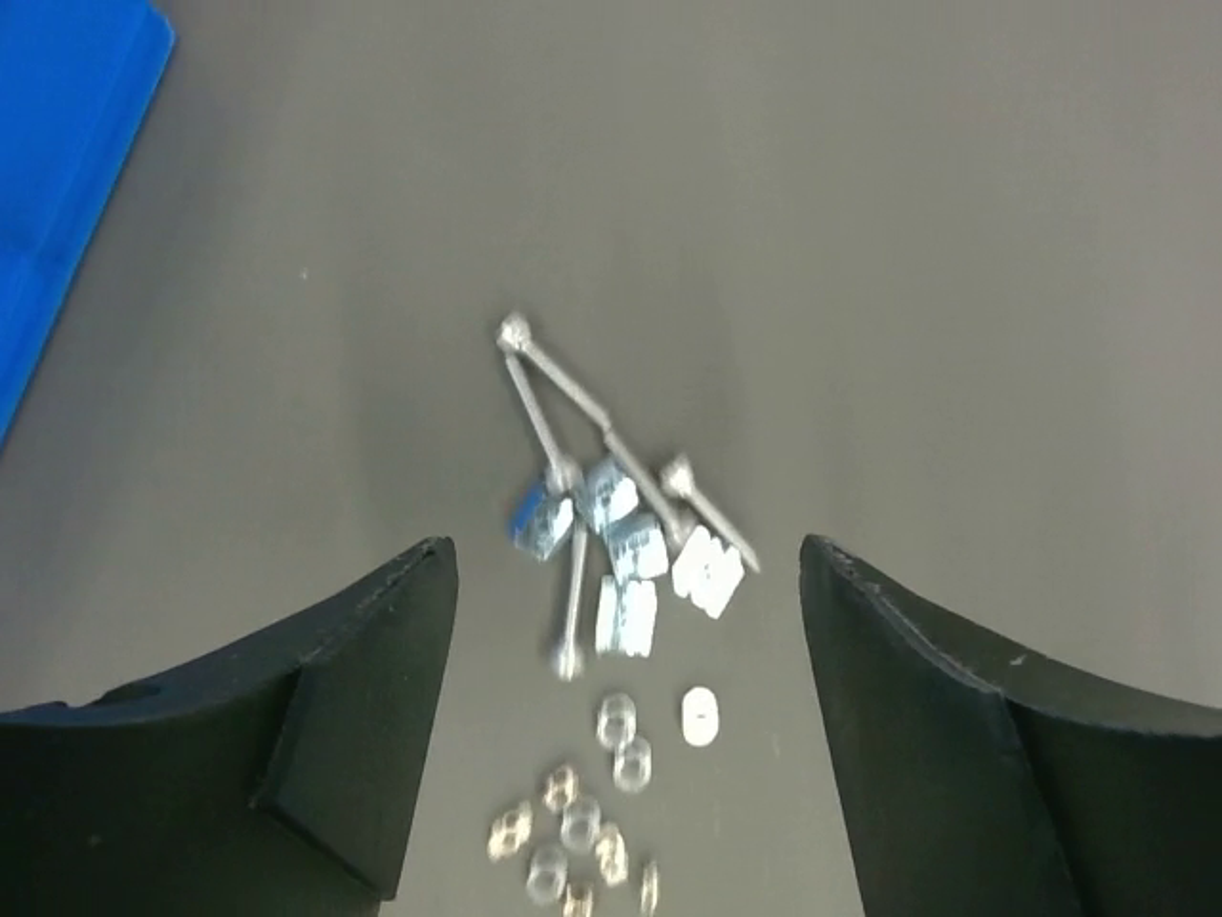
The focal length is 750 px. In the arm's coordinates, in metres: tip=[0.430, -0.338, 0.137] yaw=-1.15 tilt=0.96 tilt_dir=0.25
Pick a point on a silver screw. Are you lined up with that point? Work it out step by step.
Silver screw: pixel (516, 339)
Going straight down, the gripper lands at: (555, 538)
Offset right in the image ≈ -0.015 m
Offset up in the image ≈ 0.068 m
Image right, in the arm's axes = (cos(yaw), sin(yaw)) = (cos(-1.15), sin(-1.15)) = (0.408, -0.913)
Image up, in the arm's axes = (-sin(yaw), cos(yaw)) = (0.913, 0.408)
Move = offset right * image right + offset up * image up = -0.015 * (0.408, -0.913) + 0.068 * (0.913, 0.408) = (0.056, 0.041) m
New position = tip + move = (0.430, -0.338) + (0.056, 0.041) = (0.486, -0.297) m
Distance to move = sqrt(0.056^2 + 0.041^2) = 0.069 m
Lined up (within 0.02 m)? 0.069 >= 0.02, so no
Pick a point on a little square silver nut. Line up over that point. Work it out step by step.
Little square silver nut: pixel (634, 539)
Going straight down, the gripper lands at: (555, 538)
Offset right in the image ≈ 0.026 m
Offset up in the image ≈ 0.000 m
Image right, in the arm's axes = (cos(yaw), sin(yaw)) = (cos(-1.15), sin(-1.15)) = (0.408, -0.913)
Image up, in the arm's axes = (-sin(yaw), cos(yaw)) = (0.913, 0.408)
Move = offset right * image right + offset up * image up = 0.026 * (0.408, -0.913) + 0.000 * (0.913, 0.408) = (0.011, -0.024) m
New position = tip + move = (0.430, -0.338) + (0.011, -0.024) = (0.441, -0.362) m
Distance to move = sqrt(0.011^2 + (-0.024)^2) = 0.026 m
Lined up to begin with (within 0.02 m)? 0.026 >= 0.02, so no
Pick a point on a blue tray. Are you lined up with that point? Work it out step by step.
Blue tray: pixel (83, 62)
Going straight down, the gripper lands at: (555, 538)
Offset right in the image ≈ -0.140 m
Offset up in the image ≈ 0.138 m
Image right, in the arm's axes = (cos(yaw), sin(yaw)) = (cos(-1.15), sin(-1.15)) = (0.408, -0.913)
Image up, in the arm's axes = (-sin(yaw), cos(yaw)) = (0.913, 0.408)
Move = offset right * image right + offset up * image up = -0.140 * (0.408, -0.913) + 0.138 * (0.913, 0.408) = (0.069, 0.184) m
New position = tip + move = (0.430, -0.338) + (0.069, 0.184) = (0.499, -0.154) m
Distance to move = sqrt(0.069^2 + 0.184^2) = 0.197 m
Lined up (within 0.02 m)? 0.197 >= 0.02, so no
